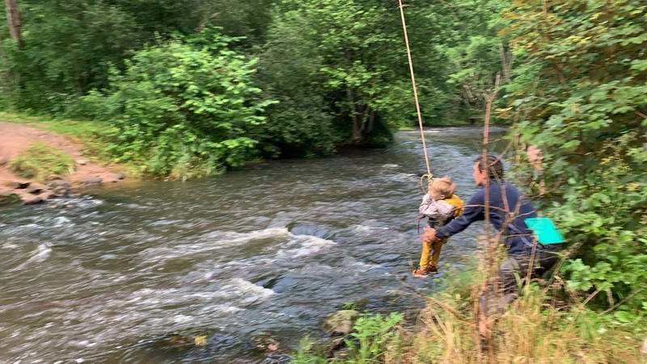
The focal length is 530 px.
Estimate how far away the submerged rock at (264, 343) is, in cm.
517.8
